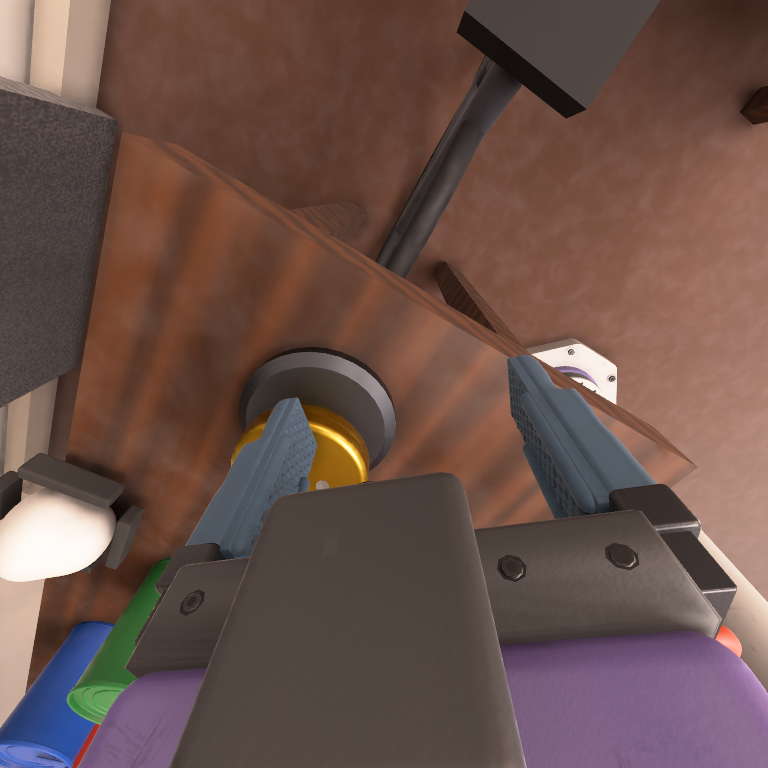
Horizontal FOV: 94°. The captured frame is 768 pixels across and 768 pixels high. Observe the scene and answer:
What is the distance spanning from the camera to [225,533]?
0.097 m

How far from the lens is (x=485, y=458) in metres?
0.255

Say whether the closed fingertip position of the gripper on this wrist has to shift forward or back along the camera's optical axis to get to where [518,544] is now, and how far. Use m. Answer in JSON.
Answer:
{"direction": "back", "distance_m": 0.093}

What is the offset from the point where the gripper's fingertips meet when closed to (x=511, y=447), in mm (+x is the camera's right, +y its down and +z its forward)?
(80, 35, 92)

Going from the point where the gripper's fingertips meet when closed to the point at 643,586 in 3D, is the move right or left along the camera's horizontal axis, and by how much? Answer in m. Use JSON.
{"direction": "right", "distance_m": 0.030}

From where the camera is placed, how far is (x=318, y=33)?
764 millimetres

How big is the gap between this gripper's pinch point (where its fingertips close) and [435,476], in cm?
10.4

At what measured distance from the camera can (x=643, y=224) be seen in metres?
0.916

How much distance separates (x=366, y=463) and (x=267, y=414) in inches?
2.28

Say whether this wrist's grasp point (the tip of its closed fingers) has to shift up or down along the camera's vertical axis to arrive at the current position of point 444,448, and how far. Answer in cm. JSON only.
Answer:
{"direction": "down", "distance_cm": 3.7}

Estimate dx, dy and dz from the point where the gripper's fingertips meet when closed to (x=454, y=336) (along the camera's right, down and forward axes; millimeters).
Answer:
(33, -38, 55)

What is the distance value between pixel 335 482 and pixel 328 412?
3.8 cm

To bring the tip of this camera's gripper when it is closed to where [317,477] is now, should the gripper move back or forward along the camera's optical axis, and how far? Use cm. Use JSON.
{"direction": "forward", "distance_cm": 3.1}

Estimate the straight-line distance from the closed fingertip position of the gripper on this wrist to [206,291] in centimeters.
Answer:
13.6

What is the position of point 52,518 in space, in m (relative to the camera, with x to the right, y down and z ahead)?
(-0.220, 0.089, 0.236)

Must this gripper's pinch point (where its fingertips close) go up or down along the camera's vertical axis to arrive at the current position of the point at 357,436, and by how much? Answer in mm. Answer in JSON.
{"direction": "down", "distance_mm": 19}

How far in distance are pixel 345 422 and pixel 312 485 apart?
3.9 cm

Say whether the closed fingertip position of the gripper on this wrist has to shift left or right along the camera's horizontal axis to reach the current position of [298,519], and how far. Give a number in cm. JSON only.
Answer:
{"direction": "left", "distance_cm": 2.2}

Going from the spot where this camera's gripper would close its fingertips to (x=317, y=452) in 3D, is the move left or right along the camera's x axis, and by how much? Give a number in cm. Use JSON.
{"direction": "left", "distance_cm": 4.3}

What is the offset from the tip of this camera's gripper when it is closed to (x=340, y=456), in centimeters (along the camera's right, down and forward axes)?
(-3.1, 2.8, 2.4)
